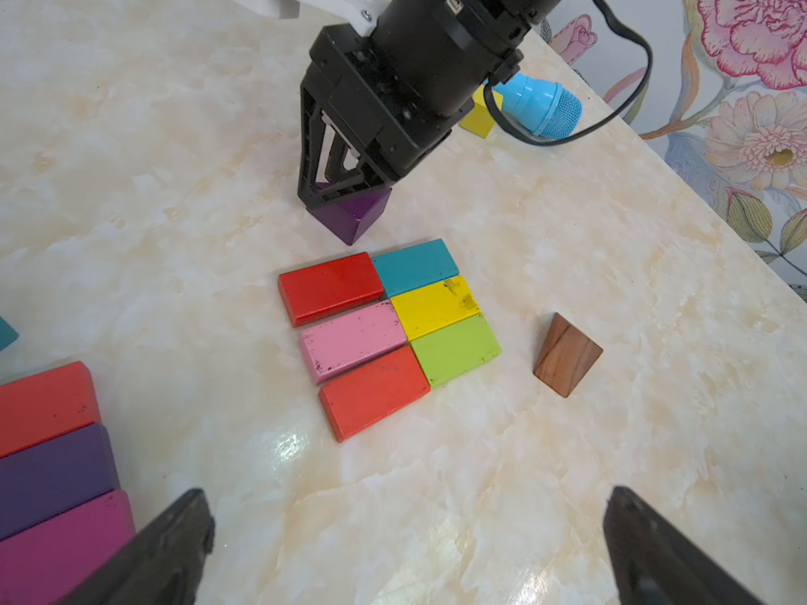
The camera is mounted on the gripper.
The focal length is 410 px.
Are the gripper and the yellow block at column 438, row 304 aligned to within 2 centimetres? No.
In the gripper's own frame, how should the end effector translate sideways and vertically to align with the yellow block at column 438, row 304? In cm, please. Right by 1.9 centimetres; down by 4.6 centimetres.
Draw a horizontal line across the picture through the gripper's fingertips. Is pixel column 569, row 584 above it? No.
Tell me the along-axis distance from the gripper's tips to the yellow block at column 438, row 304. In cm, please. About 17.5 centimetres.
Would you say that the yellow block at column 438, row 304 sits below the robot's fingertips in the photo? No.
